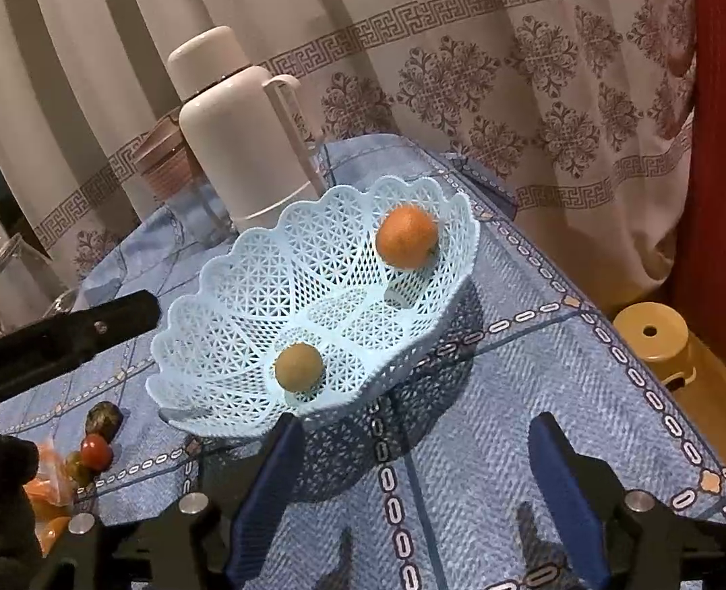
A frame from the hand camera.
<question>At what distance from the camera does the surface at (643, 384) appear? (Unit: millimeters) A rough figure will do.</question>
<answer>157 millimeters.</answer>
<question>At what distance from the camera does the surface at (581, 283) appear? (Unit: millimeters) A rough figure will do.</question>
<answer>841 millimeters.</answer>
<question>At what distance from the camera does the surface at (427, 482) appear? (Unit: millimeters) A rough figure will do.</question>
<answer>164 millimeters.</answer>
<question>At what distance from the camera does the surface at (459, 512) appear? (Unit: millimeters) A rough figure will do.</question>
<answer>147 millimeters.</answer>
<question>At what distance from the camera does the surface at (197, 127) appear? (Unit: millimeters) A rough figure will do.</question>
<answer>406 millimeters.</answer>
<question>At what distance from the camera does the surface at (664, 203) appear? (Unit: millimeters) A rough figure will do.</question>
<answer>722 millimeters.</answer>
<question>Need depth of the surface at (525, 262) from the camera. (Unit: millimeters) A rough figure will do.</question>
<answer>258 millimeters.</answer>
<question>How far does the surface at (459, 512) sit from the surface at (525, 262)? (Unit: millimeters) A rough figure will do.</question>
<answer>170 millimeters.</answer>
